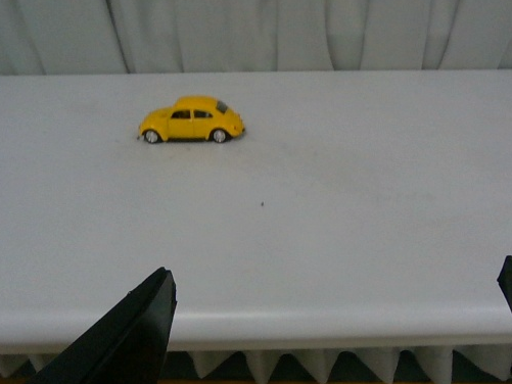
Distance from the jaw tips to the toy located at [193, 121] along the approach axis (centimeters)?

37.7 centimeters

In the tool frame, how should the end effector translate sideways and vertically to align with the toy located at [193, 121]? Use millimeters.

left by 121 millimeters; down by 112 millimeters

